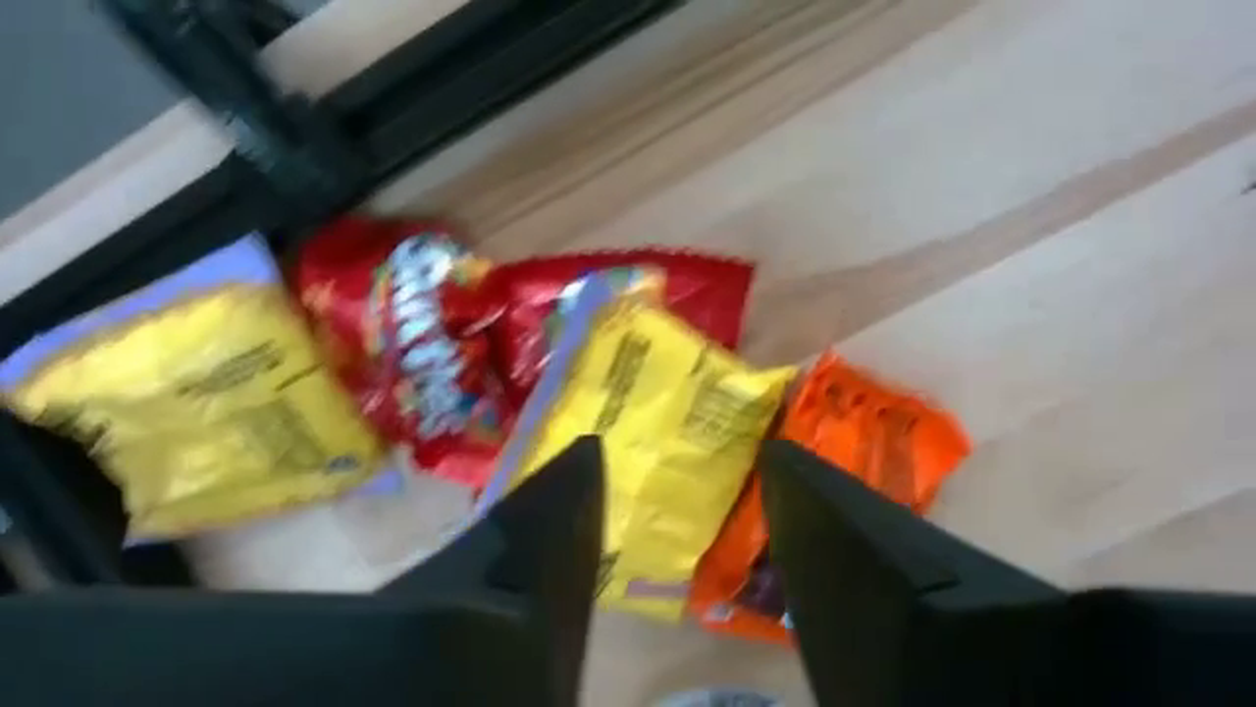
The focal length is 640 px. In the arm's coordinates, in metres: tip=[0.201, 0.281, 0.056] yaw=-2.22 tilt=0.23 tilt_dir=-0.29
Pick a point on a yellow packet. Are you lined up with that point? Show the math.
Yellow packet: at (668, 425)
Going straight down, the gripper lands at: (690, 425)
Offset right in the image ≈ -0.004 m
Offset up in the image ≈ 0.001 m
Image right, in the arm's axes = (cos(yaw), sin(yaw)) = (cos(-2.22), sin(-2.22)) = (-0.605, -0.797)
Image up, in the arm's axes = (-sin(yaw), cos(yaw)) = (0.797, -0.605)
Move = offset right × image right + offset up × image up = -0.004 × (-0.605, -0.797) + 0.001 × (0.797, -0.605) = (0.003, 0.003) m
Goal = tip + move = (0.201, 0.281) + (0.003, 0.003) = (0.204, 0.284) m
Distance to move = √(0.003² + 0.003²) = 0.004 m
Lined up (within 0.02 m)? 0.004 < 0.02, so yes
